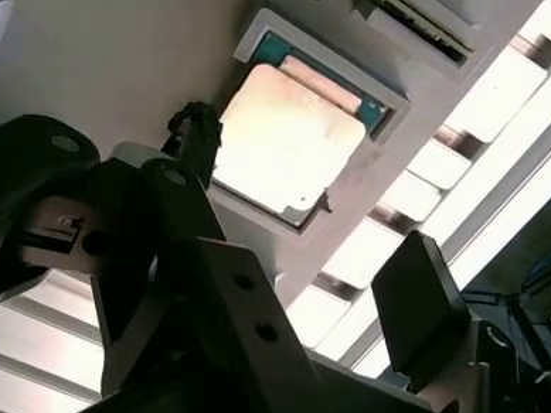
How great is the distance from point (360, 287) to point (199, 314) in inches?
6.53

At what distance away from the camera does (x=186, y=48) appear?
186mm

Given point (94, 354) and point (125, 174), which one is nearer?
point (125, 174)

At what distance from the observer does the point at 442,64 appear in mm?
164

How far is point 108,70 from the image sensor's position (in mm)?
189

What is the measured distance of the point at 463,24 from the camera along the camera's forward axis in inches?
6.28

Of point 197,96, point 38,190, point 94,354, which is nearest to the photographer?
point 38,190

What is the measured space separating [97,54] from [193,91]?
3.3 centimetres

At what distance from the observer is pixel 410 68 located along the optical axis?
18.7 cm

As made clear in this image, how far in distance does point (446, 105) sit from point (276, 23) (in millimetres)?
66

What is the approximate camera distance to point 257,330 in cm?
8.3

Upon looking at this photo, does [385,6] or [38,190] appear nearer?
[38,190]

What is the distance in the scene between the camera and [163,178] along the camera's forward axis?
11.4cm

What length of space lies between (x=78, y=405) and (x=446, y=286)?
0.216 m

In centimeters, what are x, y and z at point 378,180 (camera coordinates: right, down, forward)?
(3.8, -1.0, 20.9)

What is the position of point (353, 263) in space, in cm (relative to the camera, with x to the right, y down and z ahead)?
(3.3, 2.4, 23.7)

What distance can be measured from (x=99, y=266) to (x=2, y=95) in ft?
0.377

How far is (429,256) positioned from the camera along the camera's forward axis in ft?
0.475

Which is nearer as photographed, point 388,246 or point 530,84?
point 530,84

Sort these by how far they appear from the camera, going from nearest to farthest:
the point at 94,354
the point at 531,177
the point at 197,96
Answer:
1. the point at 197,96
2. the point at 531,177
3. the point at 94,354

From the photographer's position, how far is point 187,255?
93mm

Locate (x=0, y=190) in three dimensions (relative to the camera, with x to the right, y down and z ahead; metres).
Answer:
(-0.044, -0.003, 0.088)
